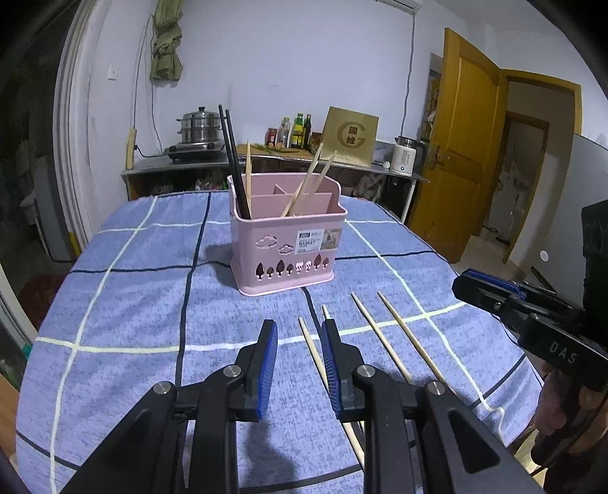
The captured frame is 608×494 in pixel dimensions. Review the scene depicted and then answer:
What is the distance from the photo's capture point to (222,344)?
0.24 meters

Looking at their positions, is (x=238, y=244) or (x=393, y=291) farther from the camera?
(x=393, y=291)

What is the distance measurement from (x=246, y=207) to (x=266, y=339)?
0.681 feet

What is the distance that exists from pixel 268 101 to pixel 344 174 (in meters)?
0.75

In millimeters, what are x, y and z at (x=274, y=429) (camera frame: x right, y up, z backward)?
(-24, -145, -170)

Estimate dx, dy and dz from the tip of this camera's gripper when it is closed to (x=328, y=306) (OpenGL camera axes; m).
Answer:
(0.036, -0.020, -0.177)

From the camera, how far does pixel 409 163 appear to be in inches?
47.55

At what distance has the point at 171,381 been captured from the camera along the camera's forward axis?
187 mm

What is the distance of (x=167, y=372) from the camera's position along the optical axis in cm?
19.3

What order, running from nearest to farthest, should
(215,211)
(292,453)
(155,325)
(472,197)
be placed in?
(292,453) → (155,325) → (215,211) → (472,197)

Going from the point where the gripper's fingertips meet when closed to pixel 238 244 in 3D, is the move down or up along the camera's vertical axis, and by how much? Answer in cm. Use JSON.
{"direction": "up", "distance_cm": 6.0}

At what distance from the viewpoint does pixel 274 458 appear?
146 millimetres

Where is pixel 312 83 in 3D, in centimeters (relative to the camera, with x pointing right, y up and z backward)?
(7.3, 124.5, -123.6)

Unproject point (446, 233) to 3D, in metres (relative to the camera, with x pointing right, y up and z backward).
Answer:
(1.204, 0.272, -1.663)

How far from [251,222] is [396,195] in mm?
1606

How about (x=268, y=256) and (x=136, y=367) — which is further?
(x=268, y=256)

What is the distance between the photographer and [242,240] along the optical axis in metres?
0.27

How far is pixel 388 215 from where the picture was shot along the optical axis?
0.62 metres

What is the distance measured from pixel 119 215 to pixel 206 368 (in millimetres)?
496

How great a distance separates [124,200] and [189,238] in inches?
42.13

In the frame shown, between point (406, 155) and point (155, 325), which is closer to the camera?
point (155, 325)

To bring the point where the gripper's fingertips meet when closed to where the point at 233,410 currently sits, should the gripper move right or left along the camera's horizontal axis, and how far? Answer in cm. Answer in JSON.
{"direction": "left", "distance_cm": 2.2}

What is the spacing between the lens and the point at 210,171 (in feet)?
3.82

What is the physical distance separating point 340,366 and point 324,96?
5.657ft

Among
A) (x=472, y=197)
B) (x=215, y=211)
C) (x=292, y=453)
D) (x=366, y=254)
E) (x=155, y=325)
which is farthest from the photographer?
(x=472, y=197)

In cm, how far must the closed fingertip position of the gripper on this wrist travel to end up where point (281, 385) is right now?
11.5

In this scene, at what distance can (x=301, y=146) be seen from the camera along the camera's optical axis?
1.44 metres
